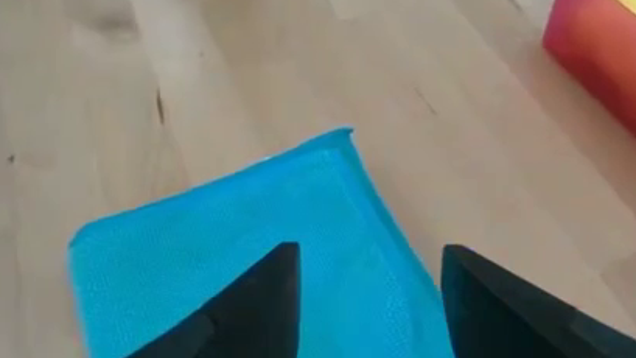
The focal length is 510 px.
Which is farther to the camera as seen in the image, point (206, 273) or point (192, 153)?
point (192, 153)

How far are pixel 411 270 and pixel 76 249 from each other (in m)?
0.17

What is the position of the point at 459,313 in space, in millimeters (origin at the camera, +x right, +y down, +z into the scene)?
(26, 25, 92)

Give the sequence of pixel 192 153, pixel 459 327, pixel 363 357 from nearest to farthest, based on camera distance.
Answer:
1. pixel 459 327
2. pixel 363 357
3. pixel 192 153

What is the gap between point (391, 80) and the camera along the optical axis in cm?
34.8

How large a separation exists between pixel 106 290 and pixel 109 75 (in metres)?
0.16

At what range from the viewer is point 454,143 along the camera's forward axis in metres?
0.32

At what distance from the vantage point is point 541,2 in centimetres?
40.6

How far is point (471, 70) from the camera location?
356mm

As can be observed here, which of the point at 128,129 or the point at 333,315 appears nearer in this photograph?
the point at 333,315

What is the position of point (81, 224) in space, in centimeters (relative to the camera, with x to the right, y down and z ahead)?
(-12.7, 2.5, 27.5)

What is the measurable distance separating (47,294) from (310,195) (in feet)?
0.46

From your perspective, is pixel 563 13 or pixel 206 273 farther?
pixel 563 13

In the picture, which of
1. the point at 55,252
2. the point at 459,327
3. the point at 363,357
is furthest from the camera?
the point at 55,252

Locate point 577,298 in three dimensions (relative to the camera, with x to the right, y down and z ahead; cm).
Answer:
(13.7, 6.2, 25.9)

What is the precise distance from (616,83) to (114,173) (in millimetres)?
323

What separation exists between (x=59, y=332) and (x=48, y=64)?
189 millimetres

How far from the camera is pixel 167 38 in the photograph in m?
0.36

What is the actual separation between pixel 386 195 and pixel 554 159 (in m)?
0.11

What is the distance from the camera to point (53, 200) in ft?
0.93

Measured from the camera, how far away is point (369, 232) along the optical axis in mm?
268

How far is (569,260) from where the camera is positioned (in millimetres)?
272

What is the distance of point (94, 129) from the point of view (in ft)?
1.02
